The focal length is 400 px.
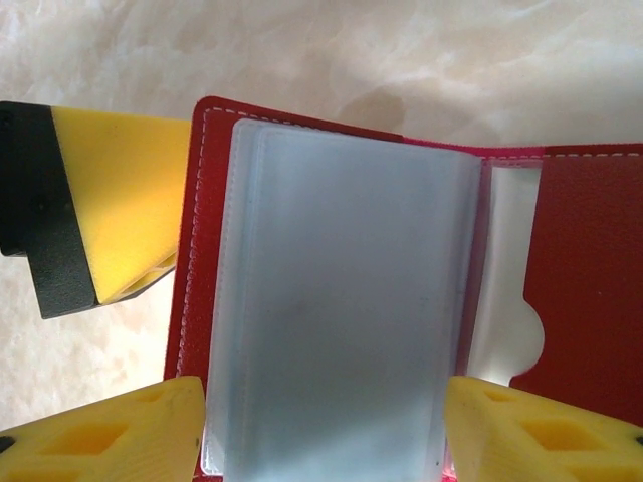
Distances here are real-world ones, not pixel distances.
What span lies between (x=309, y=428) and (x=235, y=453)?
20mm

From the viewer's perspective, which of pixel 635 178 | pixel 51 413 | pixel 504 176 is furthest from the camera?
pixel 51 413

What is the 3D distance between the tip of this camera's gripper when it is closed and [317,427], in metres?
0.016

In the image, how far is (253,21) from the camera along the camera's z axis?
0.172 meters

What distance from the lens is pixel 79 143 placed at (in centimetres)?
11.0

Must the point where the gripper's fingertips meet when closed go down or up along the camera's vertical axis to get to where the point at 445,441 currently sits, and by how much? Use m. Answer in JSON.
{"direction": "down", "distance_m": 0.020}

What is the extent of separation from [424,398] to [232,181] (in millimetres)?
78

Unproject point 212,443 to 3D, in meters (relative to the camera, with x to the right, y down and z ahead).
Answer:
(-0.028, 0.051, 0.101)

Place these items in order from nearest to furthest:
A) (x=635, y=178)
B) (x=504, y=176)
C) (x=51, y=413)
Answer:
1. (x=635, y=178)
2. (x=504, y=176)
3. (x=51, y=413)

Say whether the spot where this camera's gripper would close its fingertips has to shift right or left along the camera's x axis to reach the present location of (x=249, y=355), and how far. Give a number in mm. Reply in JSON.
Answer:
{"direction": "left", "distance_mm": 19}

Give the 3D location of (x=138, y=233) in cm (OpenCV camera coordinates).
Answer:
(-5.1, -0.3, 10.9)

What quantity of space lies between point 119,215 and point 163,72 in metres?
0.132

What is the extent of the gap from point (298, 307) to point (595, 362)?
0.075 metres

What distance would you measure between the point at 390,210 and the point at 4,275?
0.360 meters

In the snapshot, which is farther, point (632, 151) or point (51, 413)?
point (51, 413)

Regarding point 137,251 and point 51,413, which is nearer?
point 137,251

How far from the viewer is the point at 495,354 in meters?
0.115

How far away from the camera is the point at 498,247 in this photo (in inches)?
4.53

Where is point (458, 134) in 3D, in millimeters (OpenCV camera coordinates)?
(43, -35, 122)

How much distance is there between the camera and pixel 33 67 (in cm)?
30.1

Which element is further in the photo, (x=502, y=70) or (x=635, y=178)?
(x=502, y=70)

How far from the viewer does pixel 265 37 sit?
0.551 ft

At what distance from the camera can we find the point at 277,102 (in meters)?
0.163

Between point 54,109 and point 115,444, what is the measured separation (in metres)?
0.095

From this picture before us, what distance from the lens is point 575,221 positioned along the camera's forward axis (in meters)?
0.101

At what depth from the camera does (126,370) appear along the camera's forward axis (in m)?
0.222

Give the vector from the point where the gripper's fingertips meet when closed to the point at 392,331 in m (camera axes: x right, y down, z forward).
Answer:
(0.018, -0.012, 0.013)
